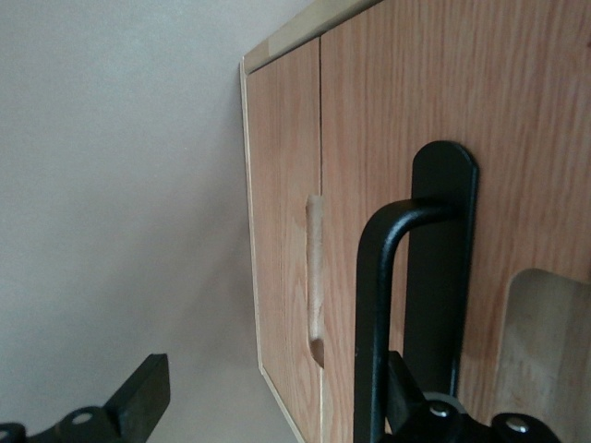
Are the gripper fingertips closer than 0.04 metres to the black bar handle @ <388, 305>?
nope
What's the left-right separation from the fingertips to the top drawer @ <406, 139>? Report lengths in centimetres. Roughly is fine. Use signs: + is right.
6
